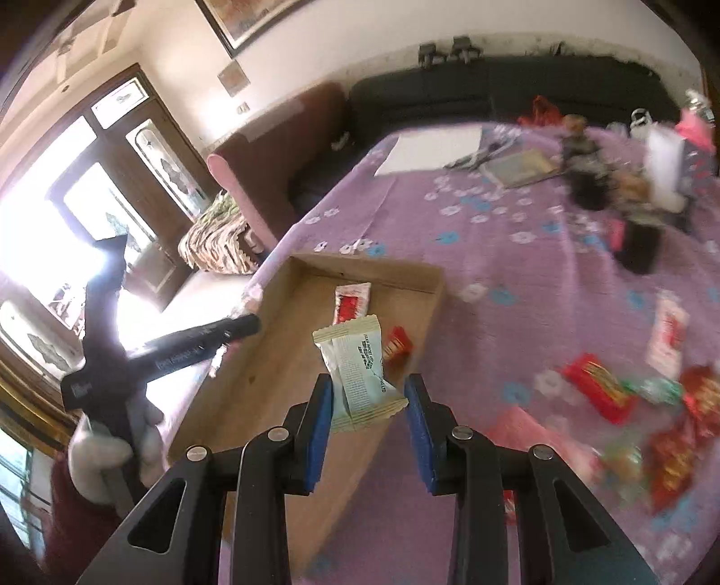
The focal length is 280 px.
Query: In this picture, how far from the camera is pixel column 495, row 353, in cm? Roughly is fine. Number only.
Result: 21
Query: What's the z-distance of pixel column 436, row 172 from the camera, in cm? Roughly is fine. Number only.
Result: 41
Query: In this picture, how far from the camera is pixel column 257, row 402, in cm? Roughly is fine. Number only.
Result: 27
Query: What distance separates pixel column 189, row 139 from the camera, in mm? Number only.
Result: 2261
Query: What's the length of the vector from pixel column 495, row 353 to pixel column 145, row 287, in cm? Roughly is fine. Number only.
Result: 323
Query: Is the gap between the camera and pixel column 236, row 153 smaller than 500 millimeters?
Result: nope
